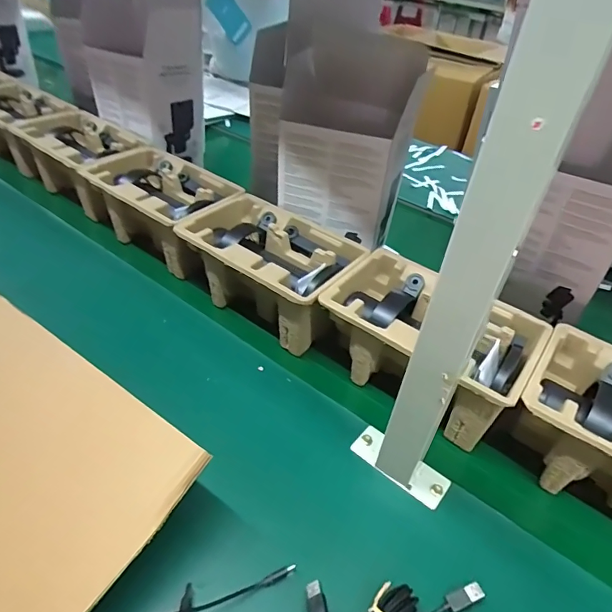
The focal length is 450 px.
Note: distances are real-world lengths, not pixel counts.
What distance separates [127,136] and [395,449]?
717 millimetres

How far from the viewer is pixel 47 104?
34.40 inches

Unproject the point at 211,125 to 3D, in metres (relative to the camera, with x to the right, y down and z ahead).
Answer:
(-0.229, -0.437, 1.099)

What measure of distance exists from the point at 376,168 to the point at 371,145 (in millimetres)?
29

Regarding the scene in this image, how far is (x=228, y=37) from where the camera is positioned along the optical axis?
1.255 metres

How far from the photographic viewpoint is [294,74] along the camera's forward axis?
564 mm

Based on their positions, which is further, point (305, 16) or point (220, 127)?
point (220, 127)

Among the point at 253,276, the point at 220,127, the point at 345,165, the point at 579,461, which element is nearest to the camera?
the point at 579,461

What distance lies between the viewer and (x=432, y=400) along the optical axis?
367 mm

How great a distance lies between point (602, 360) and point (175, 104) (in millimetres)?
745

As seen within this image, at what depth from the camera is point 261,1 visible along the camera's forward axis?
3.727 ft

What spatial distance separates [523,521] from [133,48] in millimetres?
979

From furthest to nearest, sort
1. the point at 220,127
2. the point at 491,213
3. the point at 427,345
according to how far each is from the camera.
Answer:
the point at 220,127
the point at 427,345
the point at 491,213

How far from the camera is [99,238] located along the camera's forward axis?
829mm

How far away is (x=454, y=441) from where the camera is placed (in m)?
0.497

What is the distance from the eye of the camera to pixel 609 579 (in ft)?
1.480

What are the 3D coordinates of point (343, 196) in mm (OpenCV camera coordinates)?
(52, -149, 618)

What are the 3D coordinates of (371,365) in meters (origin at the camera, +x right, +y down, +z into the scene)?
(0.076, 0.069, 0.527)

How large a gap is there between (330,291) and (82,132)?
59.7 centimetres

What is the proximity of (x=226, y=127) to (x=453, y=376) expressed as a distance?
0.985 metres

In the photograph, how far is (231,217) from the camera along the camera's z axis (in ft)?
2.143

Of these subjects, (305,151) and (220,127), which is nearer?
(305,151)

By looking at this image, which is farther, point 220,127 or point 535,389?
point 220,127
